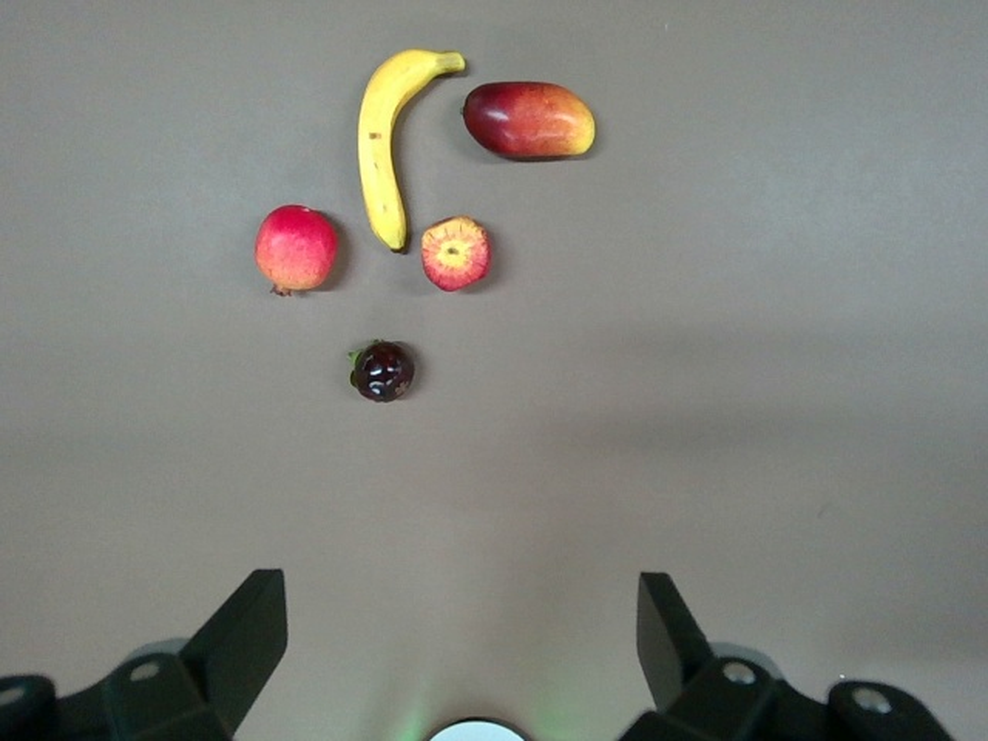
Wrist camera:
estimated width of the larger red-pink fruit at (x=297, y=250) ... 71 mm.
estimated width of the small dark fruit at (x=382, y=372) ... 62 mm.
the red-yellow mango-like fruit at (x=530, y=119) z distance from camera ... 533 mm.
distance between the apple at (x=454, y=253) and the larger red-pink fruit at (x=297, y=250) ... 144 mm.
